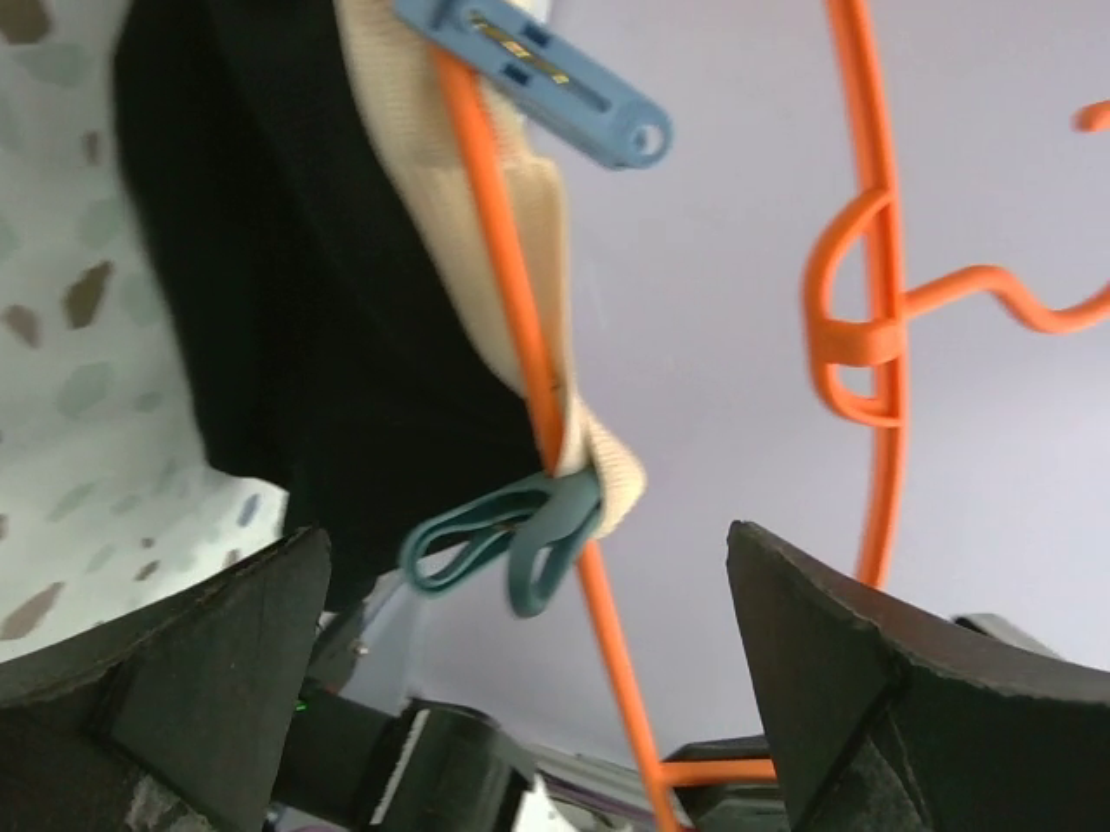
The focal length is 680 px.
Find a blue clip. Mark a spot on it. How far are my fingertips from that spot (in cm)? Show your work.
Where the fingertips would meet: pixel (528, 533), depth ≈ 14.8 cm
Blue clip: pixel (564, 91), depth ≈ 12.1 cm
Forward = object depth - fingertip depth = 12.1 - 14.8 = -2.7 cm
Right of the fingertips ≈ 0.8 cm
Down from the fingertips ≈ -8.4 cm
Distance = √(forward² + right² + down²) = √((-2.7)² + 0.8² + (-8.4)²) = 8.9 cm
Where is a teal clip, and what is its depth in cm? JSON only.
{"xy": [541, 512], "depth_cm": 14.8}
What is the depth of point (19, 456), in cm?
17.9
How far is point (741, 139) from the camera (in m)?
0.519
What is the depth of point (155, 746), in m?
0.083
